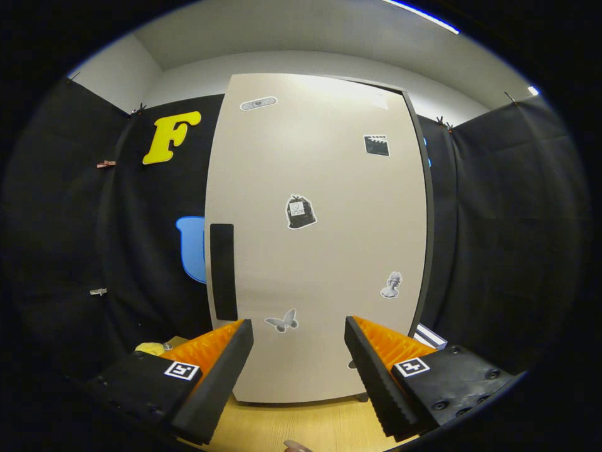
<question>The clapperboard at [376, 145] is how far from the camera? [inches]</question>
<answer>10.7 in.</answer>
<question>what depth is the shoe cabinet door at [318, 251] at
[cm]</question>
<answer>25.1 cm.</answer>
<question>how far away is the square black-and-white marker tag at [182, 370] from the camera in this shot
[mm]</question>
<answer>56 mm.</answer>
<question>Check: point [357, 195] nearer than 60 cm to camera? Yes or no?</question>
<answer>Yes.</answer>
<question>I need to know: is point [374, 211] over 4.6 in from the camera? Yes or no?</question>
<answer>Yes.</answer>
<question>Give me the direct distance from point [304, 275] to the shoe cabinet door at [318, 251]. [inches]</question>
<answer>1.5 in.</answer>
